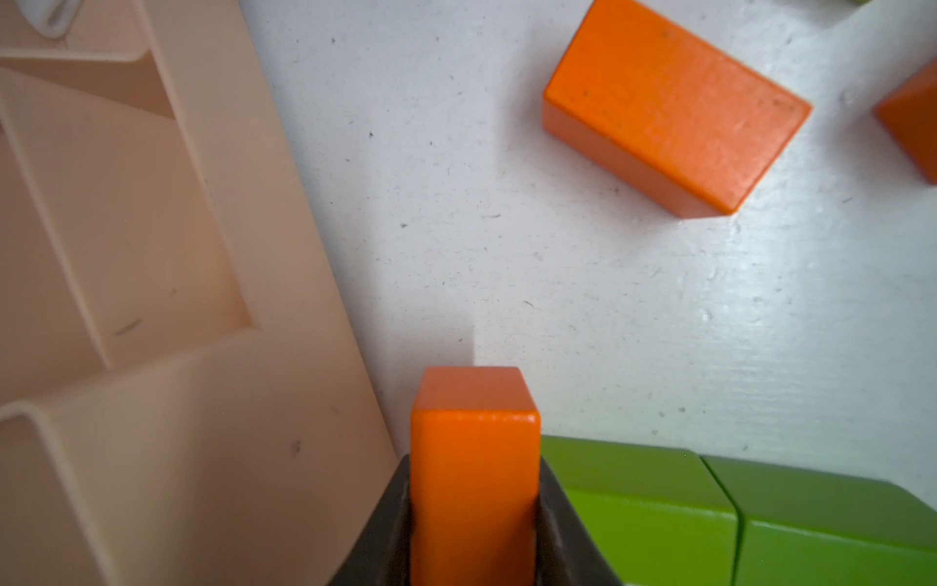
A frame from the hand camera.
offset from gripper axis to the orange block at pixel (473, 457):
0.1 cm to the right, 2.3 cm up
